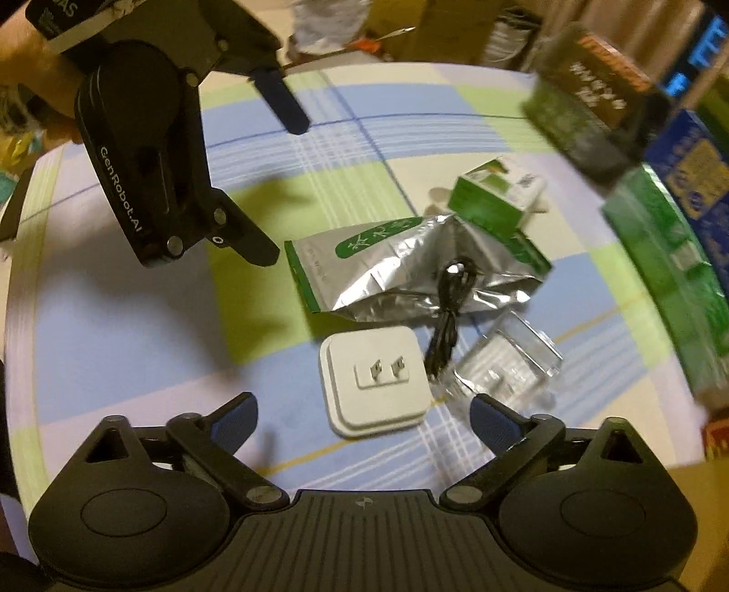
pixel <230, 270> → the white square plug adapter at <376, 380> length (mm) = 129
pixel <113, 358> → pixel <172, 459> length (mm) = 161
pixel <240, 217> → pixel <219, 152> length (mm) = 193
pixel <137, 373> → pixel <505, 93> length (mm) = 575
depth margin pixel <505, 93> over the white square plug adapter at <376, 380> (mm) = 226
